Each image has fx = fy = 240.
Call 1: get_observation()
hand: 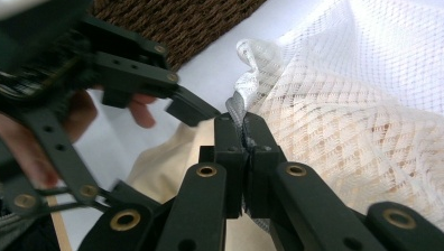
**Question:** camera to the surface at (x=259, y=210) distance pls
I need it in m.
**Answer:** 0.080

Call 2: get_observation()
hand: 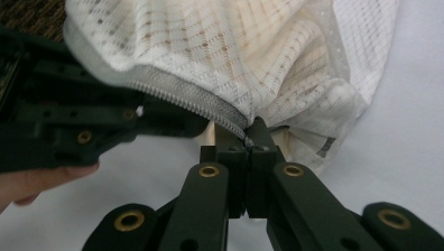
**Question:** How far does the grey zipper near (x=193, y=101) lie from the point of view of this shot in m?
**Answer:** 0.085

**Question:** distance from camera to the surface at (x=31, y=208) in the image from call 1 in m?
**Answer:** 0.100

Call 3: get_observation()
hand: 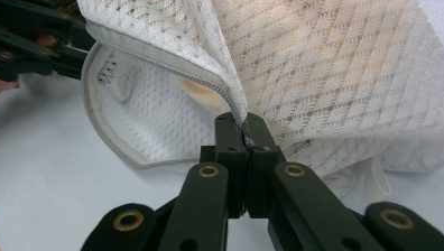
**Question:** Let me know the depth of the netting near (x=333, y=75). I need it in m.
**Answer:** 0.106

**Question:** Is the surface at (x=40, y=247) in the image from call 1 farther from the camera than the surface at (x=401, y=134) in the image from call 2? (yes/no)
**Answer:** yes

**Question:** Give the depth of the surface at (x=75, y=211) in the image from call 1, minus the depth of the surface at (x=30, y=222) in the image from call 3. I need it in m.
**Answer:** 0.068

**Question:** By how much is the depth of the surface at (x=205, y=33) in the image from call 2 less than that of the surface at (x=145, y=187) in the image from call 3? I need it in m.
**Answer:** 0.090

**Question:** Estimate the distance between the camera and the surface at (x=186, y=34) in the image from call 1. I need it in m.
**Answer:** 0.289

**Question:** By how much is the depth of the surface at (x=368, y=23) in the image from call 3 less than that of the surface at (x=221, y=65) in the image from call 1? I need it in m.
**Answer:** 0.193

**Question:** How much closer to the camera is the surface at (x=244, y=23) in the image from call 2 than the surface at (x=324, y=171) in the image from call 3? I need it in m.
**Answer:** 0.031

